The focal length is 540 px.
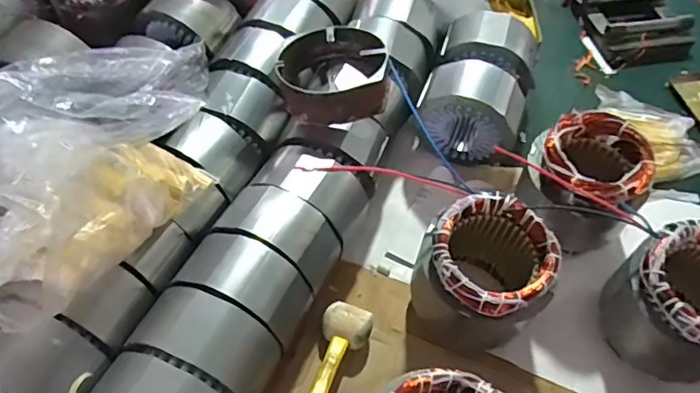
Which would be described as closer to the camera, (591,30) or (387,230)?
(387,230)

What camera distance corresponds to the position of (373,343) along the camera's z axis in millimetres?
694

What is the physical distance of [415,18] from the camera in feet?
2.726

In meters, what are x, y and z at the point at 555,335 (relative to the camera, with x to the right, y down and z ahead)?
(0.268, 0.181, 0.699)

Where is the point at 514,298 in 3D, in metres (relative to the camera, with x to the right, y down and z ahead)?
(0.177, 0.109, 0.573)

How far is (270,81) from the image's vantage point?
2.581 ft

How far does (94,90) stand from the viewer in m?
0.559

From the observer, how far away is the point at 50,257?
482 millimetres

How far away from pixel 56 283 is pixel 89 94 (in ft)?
0.638

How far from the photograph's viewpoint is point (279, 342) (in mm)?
591

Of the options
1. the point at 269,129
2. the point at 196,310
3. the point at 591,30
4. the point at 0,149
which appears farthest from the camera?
the point at 591,30

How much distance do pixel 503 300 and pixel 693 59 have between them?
720 millimetres

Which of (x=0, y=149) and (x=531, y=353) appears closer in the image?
(x=0, y=149)

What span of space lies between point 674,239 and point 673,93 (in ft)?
1.468

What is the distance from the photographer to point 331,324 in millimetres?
658

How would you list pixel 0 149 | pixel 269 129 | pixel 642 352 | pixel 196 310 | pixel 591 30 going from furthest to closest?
1. pixel 591 30
2. pixel 269 129
3. pixel 642 352
4. pixel 196 310
5. pixel 0 149

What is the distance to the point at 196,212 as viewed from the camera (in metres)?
0.686

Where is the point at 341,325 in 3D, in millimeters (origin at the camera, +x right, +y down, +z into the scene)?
(-10, 158, 655)

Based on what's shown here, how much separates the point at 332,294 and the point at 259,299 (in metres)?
0.165

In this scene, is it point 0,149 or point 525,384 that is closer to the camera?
point 0,149

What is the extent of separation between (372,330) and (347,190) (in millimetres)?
188

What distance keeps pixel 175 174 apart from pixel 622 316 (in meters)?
0.571

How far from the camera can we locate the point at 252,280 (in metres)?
0.586
